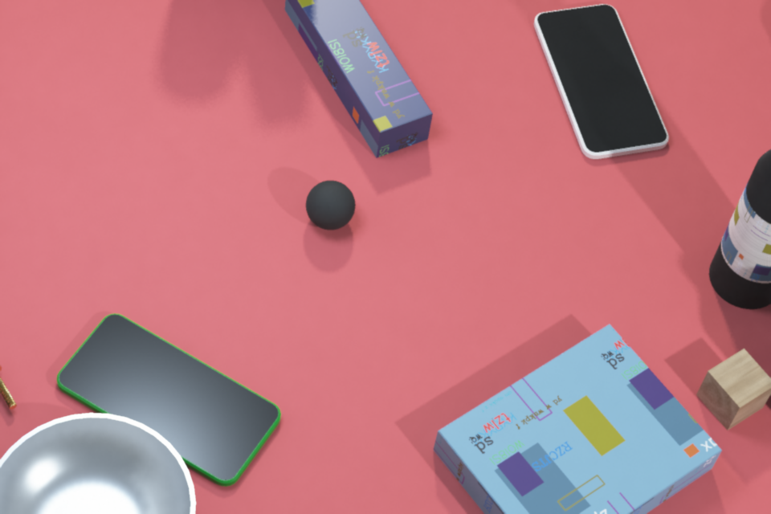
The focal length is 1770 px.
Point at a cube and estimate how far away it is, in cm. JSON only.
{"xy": [735, 389], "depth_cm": 133.2}
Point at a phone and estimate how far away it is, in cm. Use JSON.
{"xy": [170, 397], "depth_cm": 131.6}
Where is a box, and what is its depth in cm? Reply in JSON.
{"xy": [578, 438], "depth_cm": 130.2}
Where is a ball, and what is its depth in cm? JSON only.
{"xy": [330, 205], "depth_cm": 139.0}
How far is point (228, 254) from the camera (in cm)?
139.9
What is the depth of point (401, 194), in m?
1.447
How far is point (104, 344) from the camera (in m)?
1.336
